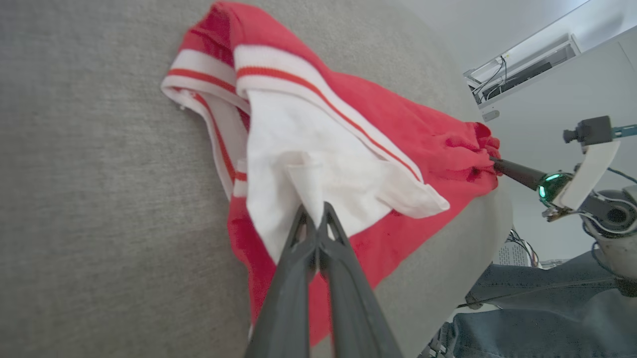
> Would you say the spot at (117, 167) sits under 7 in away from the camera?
yes
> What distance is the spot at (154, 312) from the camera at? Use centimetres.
I'd say 9.7 cm.
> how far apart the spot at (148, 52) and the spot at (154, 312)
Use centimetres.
About 12.6 cm apart.
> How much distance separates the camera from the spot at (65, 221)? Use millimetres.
Roughly 89 mm.
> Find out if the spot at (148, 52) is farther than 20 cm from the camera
no
